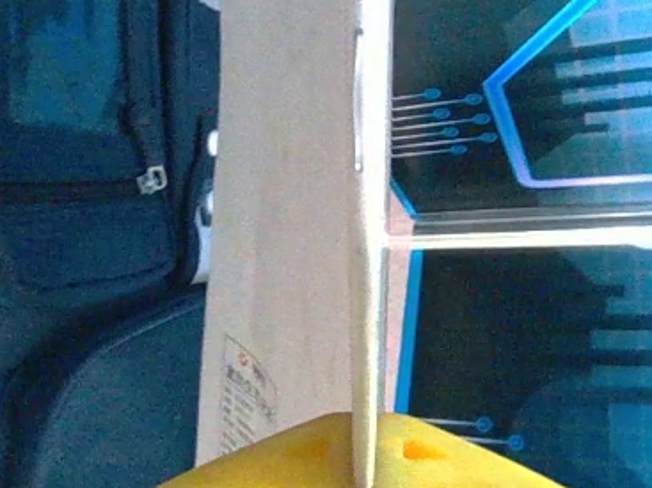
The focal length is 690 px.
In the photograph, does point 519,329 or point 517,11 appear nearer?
point 517,11

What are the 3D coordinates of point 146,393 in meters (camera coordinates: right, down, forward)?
(-0.075, 0.062, 0.295)

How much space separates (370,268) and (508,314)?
2.742 ft

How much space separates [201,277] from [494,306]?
23.69 inches

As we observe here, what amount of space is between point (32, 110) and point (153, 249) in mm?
86

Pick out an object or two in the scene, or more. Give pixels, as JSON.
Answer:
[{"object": "notebook", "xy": [294, 133]}]

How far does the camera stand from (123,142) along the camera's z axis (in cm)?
30.5

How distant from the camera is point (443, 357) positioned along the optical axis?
89.0 cm

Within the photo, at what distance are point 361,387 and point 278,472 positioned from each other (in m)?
0.013

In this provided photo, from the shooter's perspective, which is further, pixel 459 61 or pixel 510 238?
pixel 510 238

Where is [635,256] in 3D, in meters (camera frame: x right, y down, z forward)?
(0.382, 0.015, 0.839)

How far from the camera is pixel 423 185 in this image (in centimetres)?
87.9

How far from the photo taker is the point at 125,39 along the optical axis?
0.310 meters

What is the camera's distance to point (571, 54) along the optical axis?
608 mm

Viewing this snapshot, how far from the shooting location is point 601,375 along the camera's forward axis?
80.5cm

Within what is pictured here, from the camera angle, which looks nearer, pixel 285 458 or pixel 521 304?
pixel 285 458

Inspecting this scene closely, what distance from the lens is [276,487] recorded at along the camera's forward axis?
0.241ft

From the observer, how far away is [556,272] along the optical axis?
0.870m
